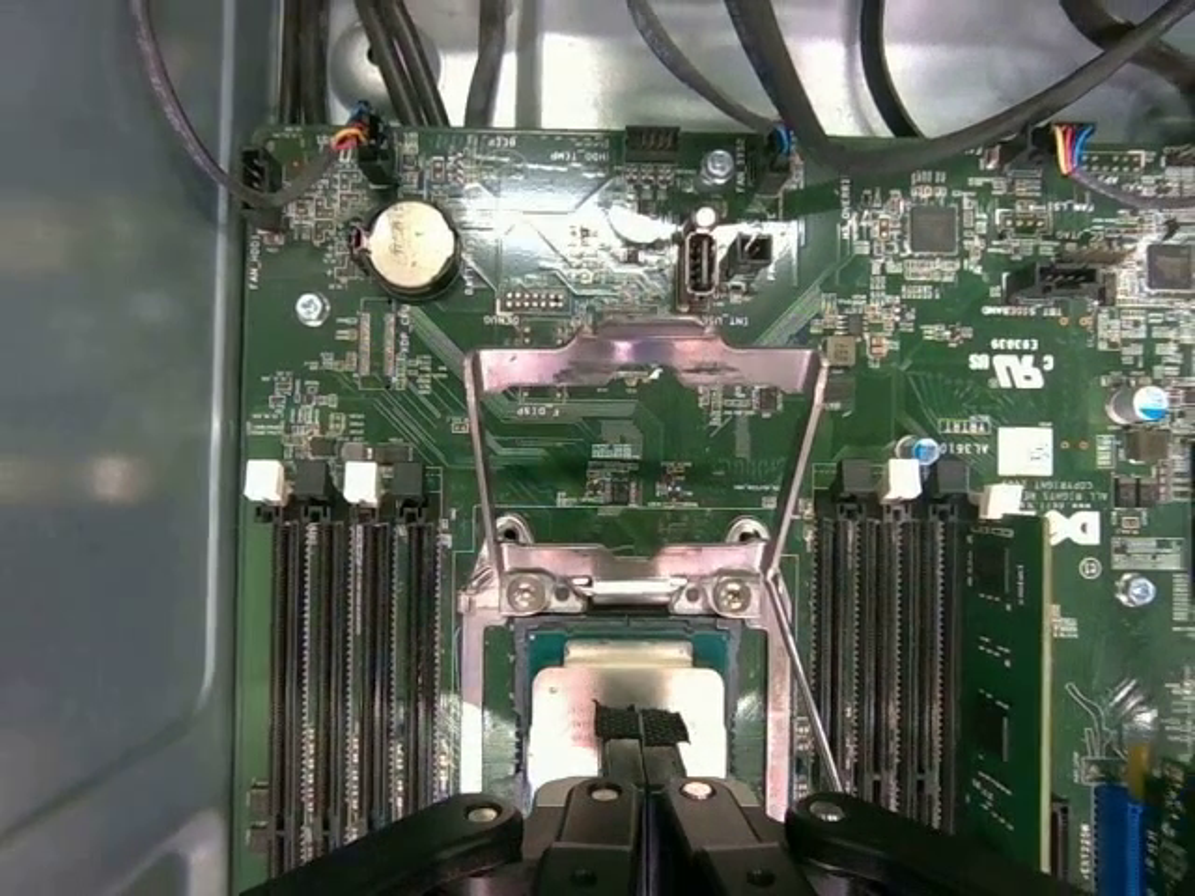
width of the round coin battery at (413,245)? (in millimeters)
22 mm
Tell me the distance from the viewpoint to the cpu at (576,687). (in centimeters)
16 cm
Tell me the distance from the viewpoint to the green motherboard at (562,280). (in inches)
7 in
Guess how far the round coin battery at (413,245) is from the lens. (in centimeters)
17 cm
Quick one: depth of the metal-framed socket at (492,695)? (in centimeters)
17 cm
